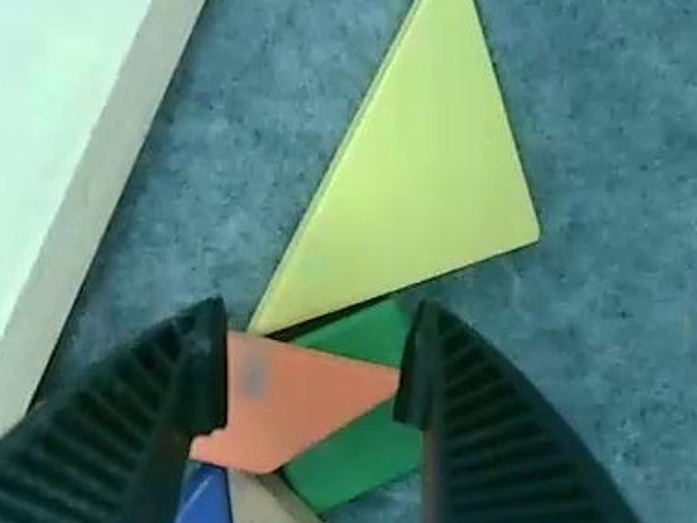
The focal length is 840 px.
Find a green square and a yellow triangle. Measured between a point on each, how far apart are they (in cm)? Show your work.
Green square: pixel (372, 451), depth: about 18.1 cm
Yellow triangle: pixel (422, 198), depth: about 18.6 cm
Offset in the image plane: about 5.6 cm
Depth offset = 18.6 - 18.1 = 0.5 cm
Total distance = sqrt(offset in the image plane^2 + depth offset^2) = sqrt(5.6^2 + 0.5^2) = 5.6 cm
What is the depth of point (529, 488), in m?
0.090
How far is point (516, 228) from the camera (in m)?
0.190
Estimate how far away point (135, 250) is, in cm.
17.6
